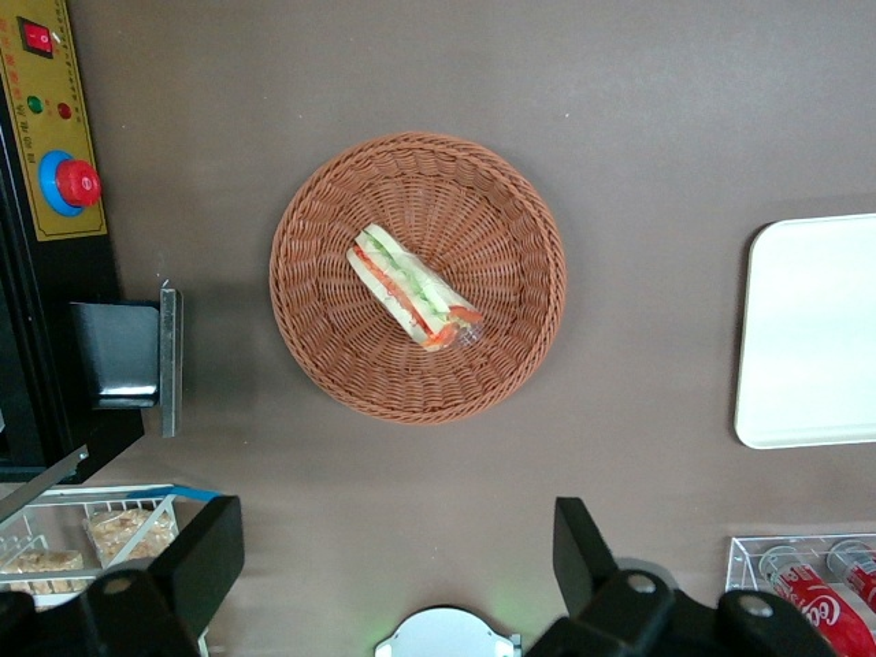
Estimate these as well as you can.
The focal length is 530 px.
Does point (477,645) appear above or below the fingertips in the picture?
below
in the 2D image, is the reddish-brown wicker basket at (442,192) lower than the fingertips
no
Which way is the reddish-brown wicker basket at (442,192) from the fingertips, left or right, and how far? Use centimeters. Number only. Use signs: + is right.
+1.6
